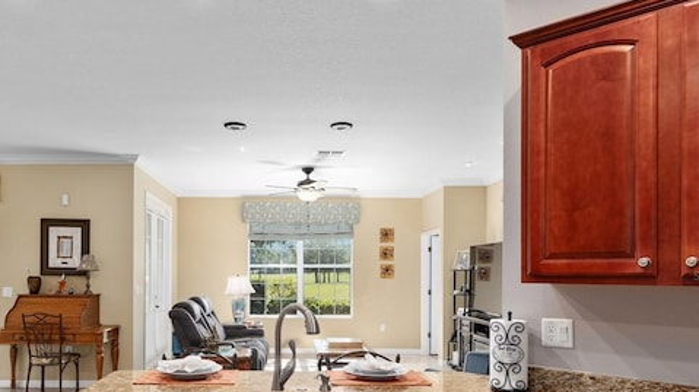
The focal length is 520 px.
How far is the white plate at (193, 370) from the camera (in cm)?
231.4
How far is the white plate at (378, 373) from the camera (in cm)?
230.5
